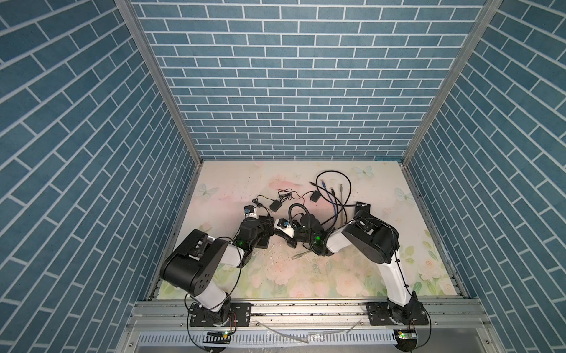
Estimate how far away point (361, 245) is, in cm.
55.0
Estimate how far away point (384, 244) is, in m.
0.552
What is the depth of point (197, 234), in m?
0.522
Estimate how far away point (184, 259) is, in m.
0.480
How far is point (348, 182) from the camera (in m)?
1.074
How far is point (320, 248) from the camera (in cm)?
77.9
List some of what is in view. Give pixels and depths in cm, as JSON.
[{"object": "left black power adapter", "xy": [276, 205], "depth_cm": 103.0}, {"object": "black ethernet cable gold plug", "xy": [316, 185], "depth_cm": 111.4}, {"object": "aluminium base rail", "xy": [249, 326], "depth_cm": 73.2}]
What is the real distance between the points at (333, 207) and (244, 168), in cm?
53.4
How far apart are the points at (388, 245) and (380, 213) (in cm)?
50.1
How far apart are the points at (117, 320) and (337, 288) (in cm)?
73.7
